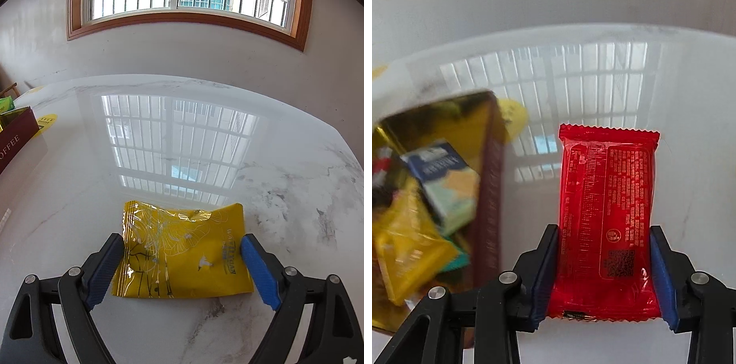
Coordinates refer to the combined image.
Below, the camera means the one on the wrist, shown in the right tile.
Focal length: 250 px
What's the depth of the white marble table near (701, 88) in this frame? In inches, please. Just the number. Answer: 11.3
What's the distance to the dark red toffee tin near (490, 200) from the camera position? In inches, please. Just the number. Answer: 7.6
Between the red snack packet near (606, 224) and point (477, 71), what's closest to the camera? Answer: red snack packet near (606, 224)
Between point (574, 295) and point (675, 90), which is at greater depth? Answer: point (675, 90)
